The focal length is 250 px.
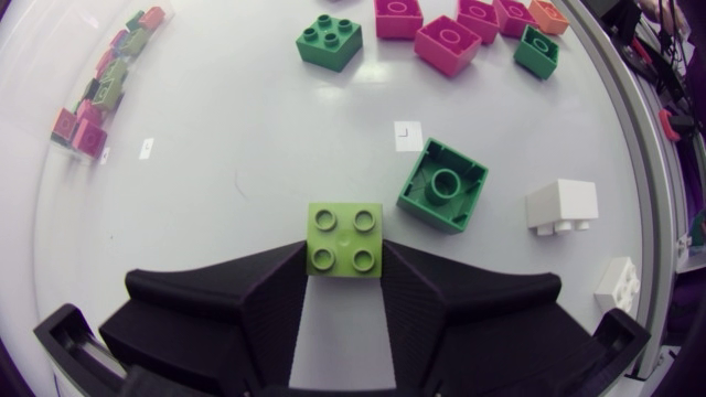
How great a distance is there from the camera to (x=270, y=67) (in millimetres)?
161

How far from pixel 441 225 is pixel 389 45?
12.5 cm

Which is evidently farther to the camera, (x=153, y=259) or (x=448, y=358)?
(x=153, y=259)

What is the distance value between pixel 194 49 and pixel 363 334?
0.27m

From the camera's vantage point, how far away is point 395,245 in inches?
3.65

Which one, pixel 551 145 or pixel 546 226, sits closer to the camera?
pixel 546 226

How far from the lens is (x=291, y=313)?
7.6 cm

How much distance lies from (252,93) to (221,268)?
132 mm

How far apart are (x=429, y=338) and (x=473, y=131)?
119 mm

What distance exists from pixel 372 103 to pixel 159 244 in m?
0.17

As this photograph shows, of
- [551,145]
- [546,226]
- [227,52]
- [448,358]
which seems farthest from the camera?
[227,52]

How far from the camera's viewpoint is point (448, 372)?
0.111ft

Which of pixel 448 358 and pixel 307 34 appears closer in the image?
pixel 448 358

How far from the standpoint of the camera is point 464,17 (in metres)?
0.13

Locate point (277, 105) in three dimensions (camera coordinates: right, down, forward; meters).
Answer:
(-0.041, -0.047, 0.150)

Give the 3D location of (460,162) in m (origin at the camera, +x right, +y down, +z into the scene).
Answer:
(0.054, -0.008, 0.105)

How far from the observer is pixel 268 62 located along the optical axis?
16.3 centimetres

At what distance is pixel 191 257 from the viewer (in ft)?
0.42

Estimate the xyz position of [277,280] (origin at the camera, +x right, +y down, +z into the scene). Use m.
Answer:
(-0.018, 0.027, 0.063)

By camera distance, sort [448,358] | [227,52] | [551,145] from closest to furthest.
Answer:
[448,358]
[551,145]
[227,52]

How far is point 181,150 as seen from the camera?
0.496 feet

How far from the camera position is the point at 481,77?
0.14m

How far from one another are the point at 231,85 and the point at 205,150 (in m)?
0.05
